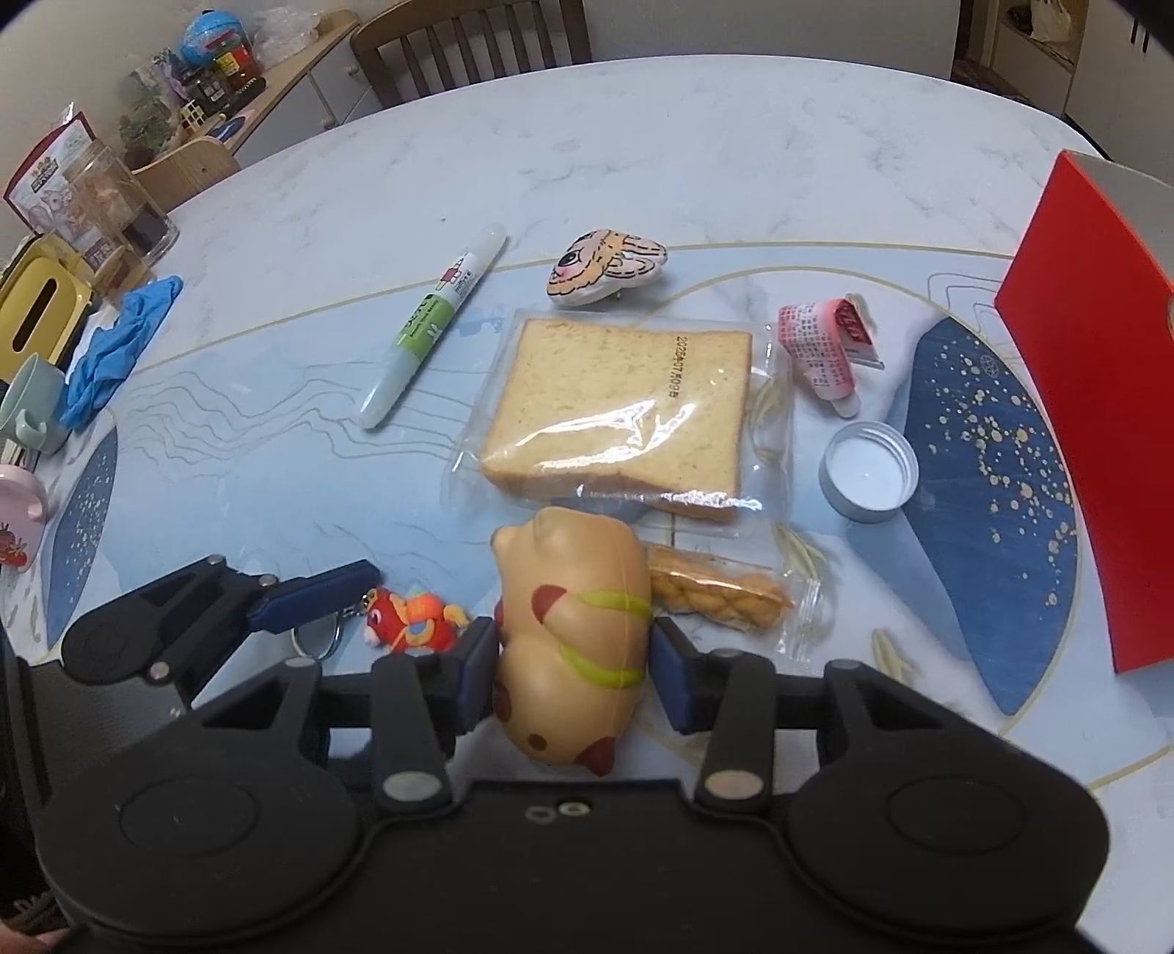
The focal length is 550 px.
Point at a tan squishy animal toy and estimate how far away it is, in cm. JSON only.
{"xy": [573, 632], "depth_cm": 12.5}
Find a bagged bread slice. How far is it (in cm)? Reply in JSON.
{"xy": [617, 412], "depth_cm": 21.1}
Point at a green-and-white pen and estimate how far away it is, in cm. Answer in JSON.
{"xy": [434, 323], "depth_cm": 26.7}
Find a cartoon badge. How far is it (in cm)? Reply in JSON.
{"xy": [606, 265], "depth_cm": 23.8}
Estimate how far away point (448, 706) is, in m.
0.094
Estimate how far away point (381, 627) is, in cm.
20.6
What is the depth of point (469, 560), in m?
0.224
